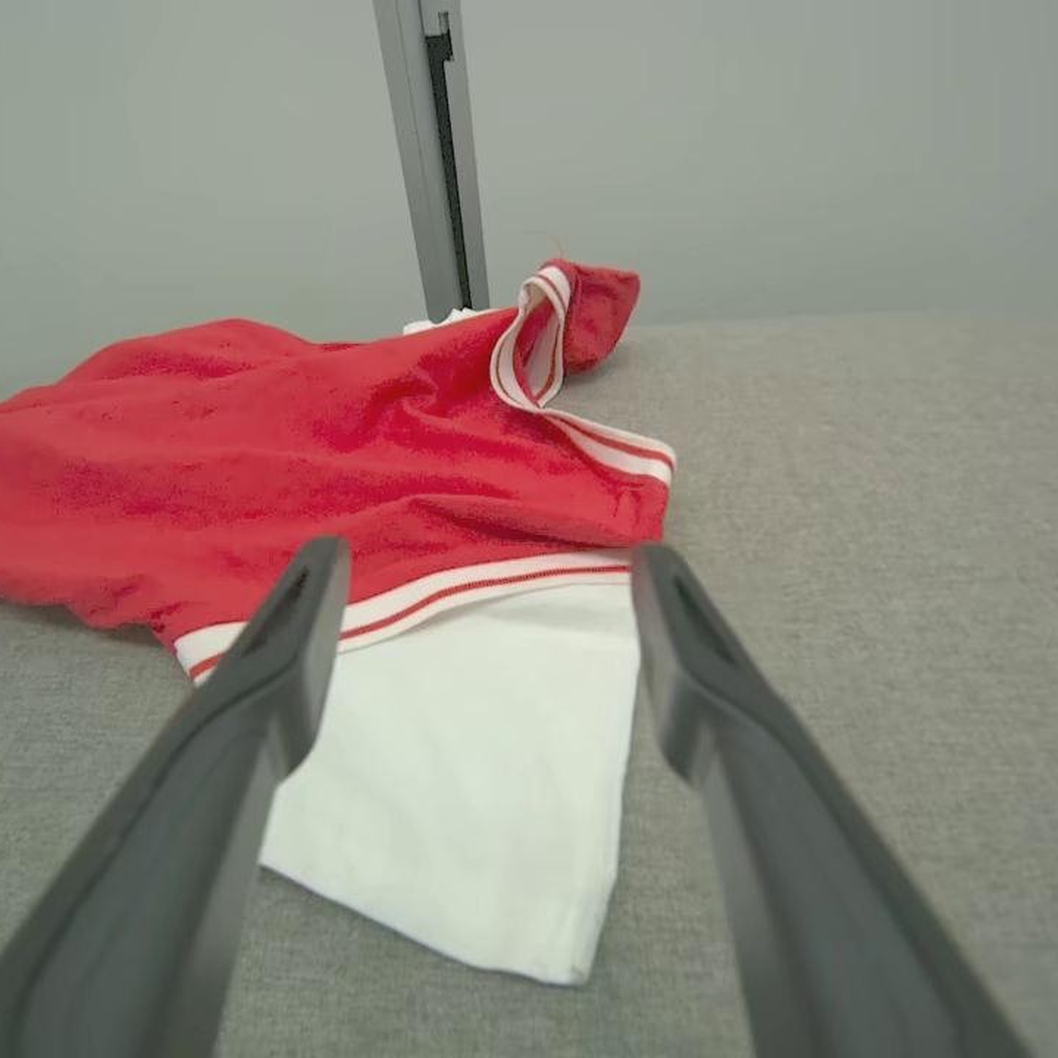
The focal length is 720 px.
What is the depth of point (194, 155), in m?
0.64
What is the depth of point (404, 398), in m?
0.32
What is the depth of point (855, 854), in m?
0.07
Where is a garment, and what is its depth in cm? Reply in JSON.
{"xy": [250, 454], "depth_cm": 28.9}
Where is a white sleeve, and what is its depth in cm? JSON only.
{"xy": [470, 763], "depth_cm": 19.6}
